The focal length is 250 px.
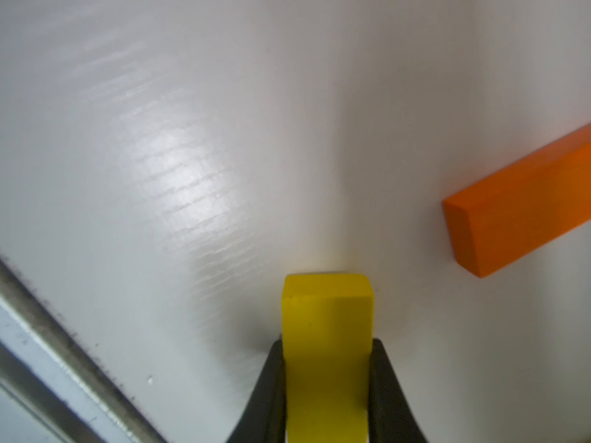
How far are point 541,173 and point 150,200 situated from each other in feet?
0.425

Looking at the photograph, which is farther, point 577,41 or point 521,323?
point 521,323

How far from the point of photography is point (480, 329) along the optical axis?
0.374ft

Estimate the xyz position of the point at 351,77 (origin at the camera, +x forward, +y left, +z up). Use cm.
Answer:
(7.7, -1.8, 4.3)

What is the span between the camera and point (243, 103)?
7.6cm

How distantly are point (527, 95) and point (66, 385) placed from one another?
0.191 meters

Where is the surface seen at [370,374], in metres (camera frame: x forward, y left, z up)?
(0.078, -0.024, -0.046)

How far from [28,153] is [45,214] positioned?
1.6 cm

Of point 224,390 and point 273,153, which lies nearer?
point 273,153

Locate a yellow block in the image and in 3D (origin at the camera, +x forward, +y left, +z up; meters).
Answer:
(326, 326), at (0.078, -0.010, -0.031)

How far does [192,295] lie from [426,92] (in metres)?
0.104

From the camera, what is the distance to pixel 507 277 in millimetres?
106

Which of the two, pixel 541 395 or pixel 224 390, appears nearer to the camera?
pixel 224 390

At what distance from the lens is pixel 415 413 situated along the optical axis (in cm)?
12.6

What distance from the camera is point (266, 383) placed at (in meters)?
0.074

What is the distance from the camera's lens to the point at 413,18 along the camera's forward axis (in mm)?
74

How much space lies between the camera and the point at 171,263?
87 millimetres

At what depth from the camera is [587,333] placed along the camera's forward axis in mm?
122
